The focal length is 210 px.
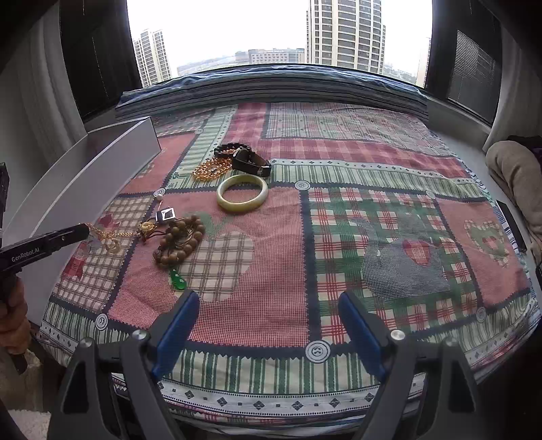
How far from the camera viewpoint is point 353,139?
0.405 metres

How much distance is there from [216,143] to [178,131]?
6.78 inches

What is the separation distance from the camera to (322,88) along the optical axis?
0.526 m

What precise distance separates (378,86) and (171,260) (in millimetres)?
763

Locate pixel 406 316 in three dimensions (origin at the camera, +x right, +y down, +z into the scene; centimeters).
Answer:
(15.0, 9.0, 17.6)

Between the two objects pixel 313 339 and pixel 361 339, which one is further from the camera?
pixel 313 339

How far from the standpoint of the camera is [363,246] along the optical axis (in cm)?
23.5

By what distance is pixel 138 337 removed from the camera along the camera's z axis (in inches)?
2.53

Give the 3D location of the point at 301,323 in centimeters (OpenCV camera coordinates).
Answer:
(3.3, 8.8, 18.9)

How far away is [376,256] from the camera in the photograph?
0.742 feet

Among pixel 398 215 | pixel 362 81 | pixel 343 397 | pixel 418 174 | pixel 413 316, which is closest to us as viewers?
pixel 343 397

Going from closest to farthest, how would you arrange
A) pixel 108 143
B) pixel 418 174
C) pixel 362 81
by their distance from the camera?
pixel 418 174
pixel 108 143
pixel 362 81

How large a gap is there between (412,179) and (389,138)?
0.554 feet

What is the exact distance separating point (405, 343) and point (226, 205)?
0.266 meters

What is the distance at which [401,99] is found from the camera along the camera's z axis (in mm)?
495

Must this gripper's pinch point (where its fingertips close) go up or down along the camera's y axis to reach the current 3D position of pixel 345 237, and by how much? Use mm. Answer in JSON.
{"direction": "up", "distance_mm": 33}

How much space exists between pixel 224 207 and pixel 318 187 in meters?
0.147

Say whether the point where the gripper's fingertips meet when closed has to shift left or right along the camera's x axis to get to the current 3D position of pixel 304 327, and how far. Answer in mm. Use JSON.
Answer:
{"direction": "right", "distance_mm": 34}

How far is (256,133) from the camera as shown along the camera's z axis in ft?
1.438

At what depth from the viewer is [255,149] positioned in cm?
38.5

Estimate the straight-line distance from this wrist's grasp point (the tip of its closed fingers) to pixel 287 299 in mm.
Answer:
85

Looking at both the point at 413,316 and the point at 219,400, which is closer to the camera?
the point at 219,400

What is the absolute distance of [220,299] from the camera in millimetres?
207

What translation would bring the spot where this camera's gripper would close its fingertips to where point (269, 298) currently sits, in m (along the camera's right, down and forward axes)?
(0.001, 0.030, 0.079)

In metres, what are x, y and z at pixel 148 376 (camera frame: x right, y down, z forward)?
(-0.039, 0.047, 0.048)

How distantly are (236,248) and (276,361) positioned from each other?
0.138 m

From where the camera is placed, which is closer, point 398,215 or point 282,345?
point 282,345
